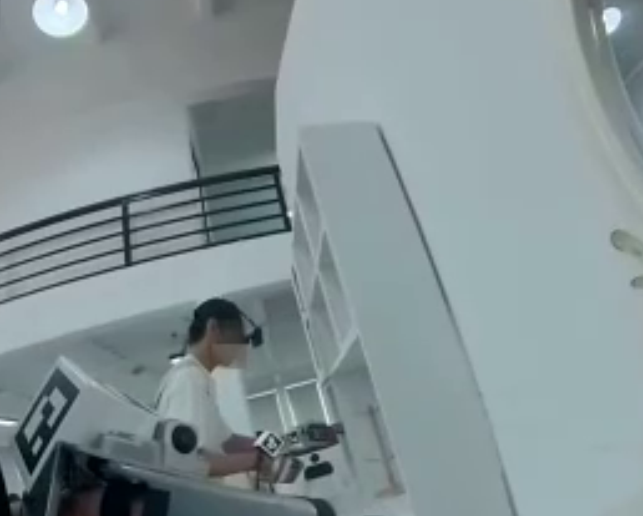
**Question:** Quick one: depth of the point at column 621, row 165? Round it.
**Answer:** It's about 14 in away.

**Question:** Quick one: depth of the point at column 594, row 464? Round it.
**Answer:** It's about 19 in away.

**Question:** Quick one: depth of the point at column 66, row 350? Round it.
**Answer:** It's about 126 in away.

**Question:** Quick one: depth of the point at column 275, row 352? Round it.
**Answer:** It's about 149 in away.

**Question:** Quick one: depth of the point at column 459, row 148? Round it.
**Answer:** It's about 31 in away.

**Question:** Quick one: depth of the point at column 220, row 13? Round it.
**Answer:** It's about 178 in away.

